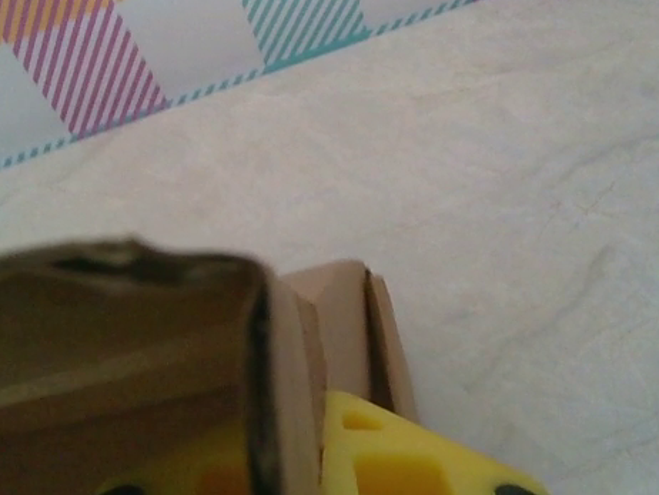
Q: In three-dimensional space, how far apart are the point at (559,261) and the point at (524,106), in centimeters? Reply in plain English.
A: The direct distance between the point at (559,261) and the point at (524,106) works out to 11.6 cm.
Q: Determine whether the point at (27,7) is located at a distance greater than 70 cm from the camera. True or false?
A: False.
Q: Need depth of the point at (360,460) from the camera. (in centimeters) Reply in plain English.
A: Looking through the camera, the point at (360,460) is about 7.2 cm away.
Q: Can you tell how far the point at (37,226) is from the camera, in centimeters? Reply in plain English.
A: The point at (37,226) appears at a camera distance of 37.4 cm.
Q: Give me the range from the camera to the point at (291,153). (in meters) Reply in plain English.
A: From where the picture was taken, the point at (291,153) is about 0.356 m away.
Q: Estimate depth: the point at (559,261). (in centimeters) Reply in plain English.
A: The camera is separated from the point at (559,261) by 25.9 cm.
